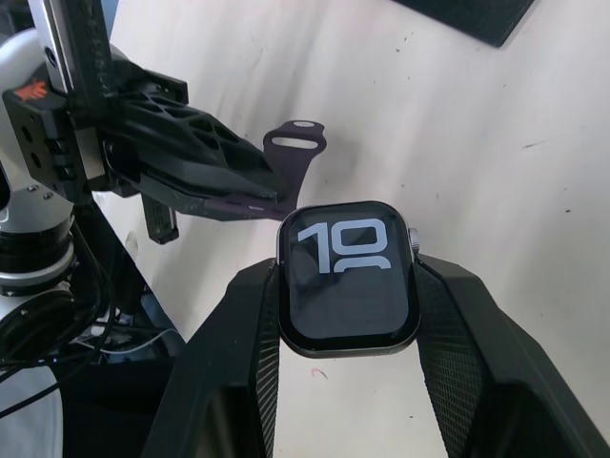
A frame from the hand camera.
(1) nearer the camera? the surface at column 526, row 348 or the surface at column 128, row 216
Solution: the surface at column 526, row 348
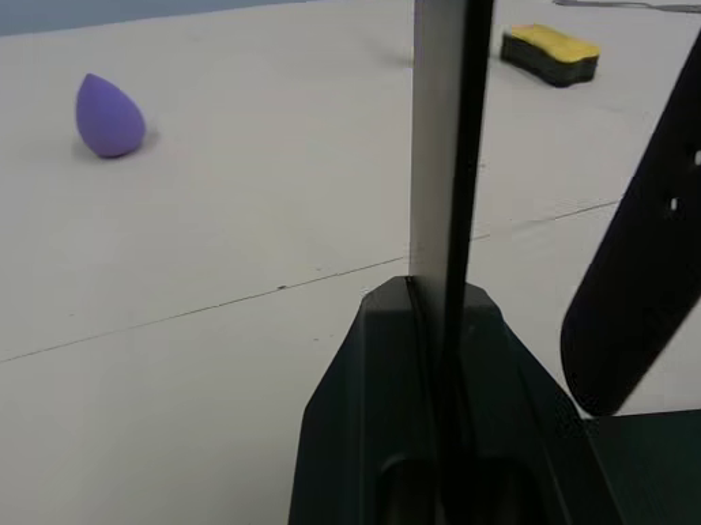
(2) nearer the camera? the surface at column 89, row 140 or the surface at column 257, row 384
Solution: the surface at column 257, row 384
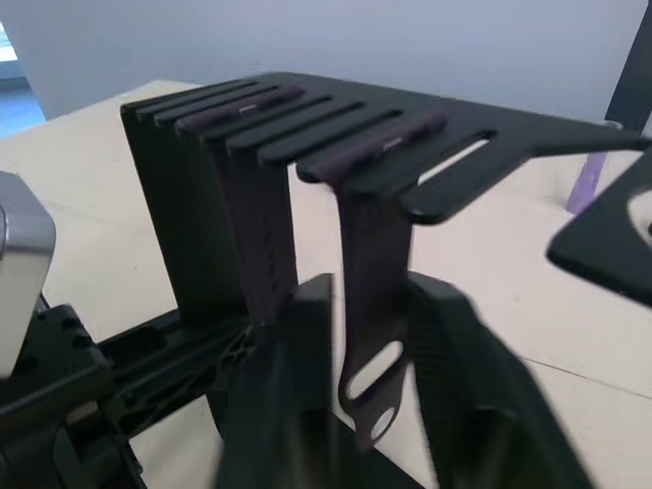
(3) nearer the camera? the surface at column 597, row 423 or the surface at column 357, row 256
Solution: the surface at column 357, row 256
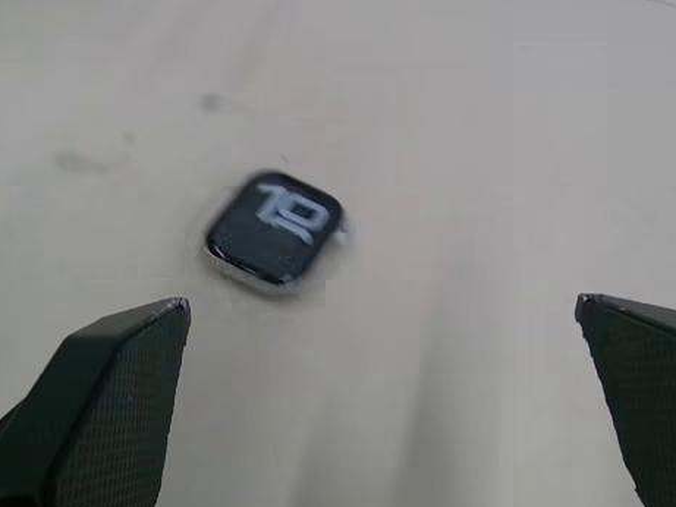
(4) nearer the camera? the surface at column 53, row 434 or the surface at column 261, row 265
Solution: the surface at column 53, row 434
